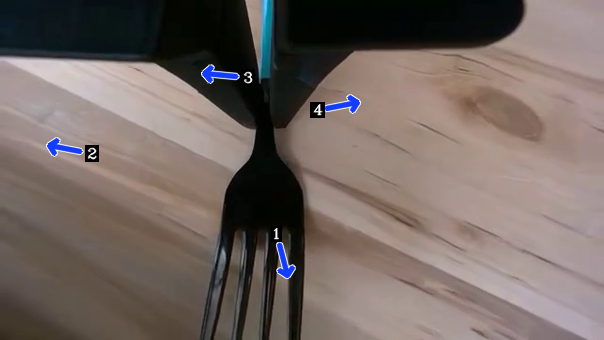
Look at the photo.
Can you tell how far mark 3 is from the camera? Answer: 0.065 meters.
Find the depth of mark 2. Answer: 0.100 meters.
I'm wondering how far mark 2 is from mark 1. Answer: 0.088 meters.
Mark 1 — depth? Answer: 0.084 meters.
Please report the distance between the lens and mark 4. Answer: 0.095 meters.
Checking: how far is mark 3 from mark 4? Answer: 0.049 meters.
